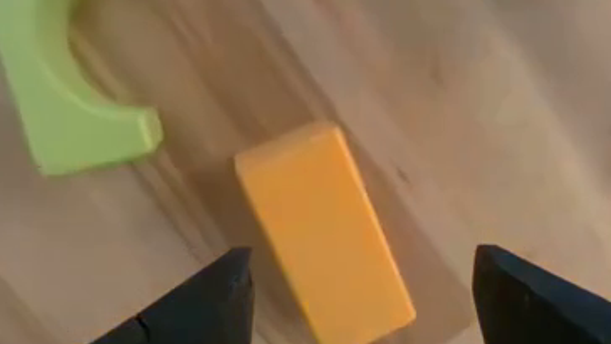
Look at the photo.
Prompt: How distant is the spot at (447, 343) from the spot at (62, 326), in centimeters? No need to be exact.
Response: ~13 cm

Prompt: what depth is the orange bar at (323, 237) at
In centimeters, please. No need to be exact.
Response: ~14 cm

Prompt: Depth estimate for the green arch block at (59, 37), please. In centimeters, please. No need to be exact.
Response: ~13 cm

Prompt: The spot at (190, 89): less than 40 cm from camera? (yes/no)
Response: Yes

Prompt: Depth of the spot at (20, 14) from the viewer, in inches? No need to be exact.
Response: ~5 in

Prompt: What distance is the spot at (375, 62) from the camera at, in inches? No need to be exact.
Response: ~7 in

